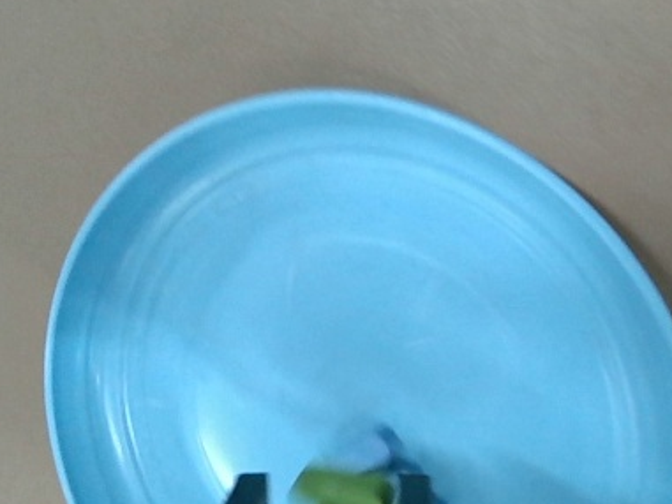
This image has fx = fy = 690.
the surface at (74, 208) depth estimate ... 24.9 centimeters
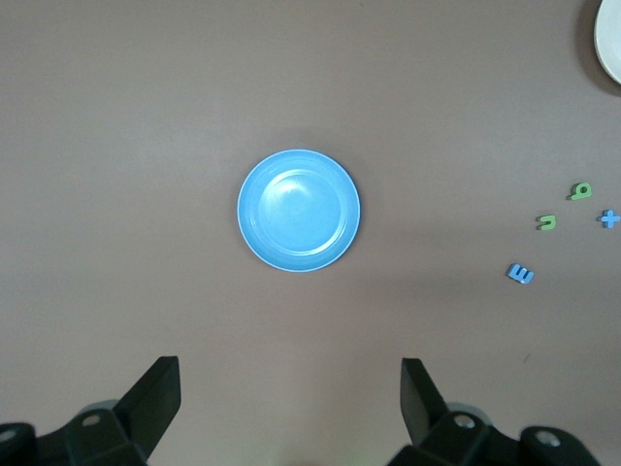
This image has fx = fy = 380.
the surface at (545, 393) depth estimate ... 66.6 centimeters
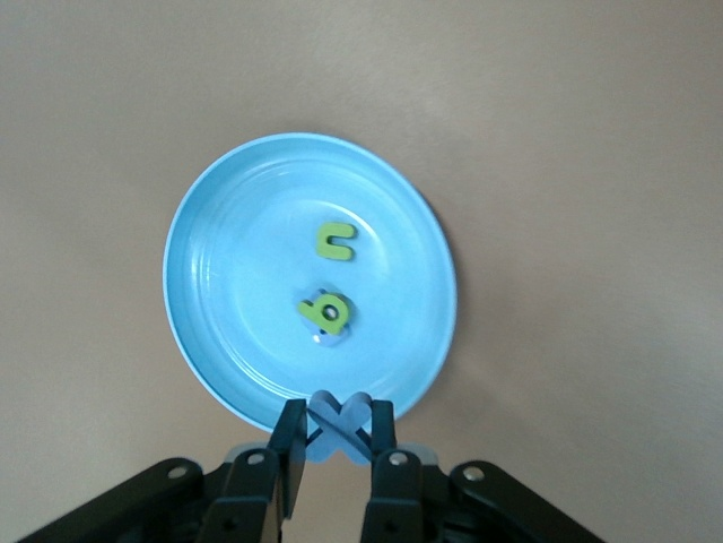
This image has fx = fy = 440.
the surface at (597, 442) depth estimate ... 27.1 centimeters
